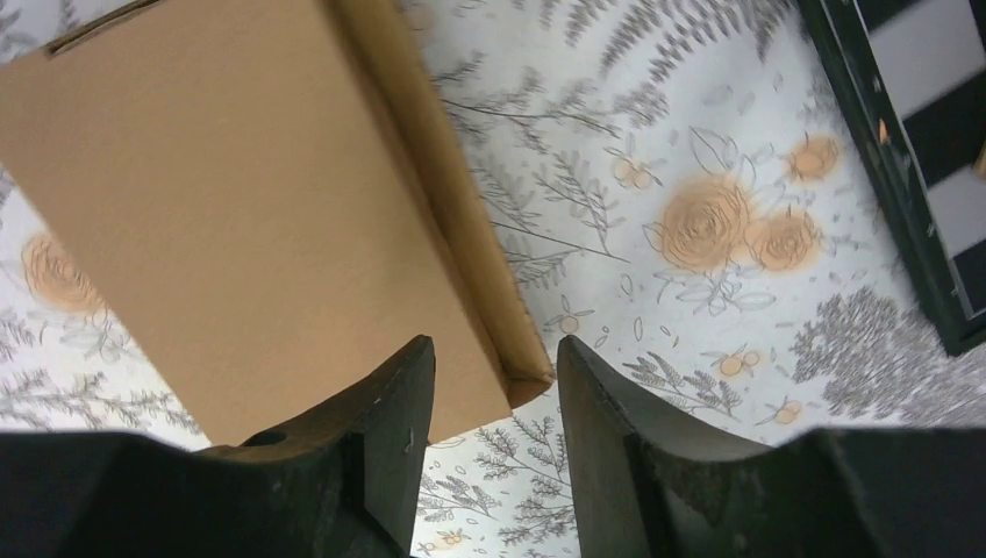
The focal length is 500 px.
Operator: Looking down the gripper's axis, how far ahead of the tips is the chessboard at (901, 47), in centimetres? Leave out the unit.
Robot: 11.0
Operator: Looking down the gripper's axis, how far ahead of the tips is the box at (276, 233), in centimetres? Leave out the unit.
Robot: 5.5
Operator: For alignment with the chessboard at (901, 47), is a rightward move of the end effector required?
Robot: Yep
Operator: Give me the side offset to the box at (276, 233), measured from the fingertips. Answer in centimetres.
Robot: 8.3 to the left
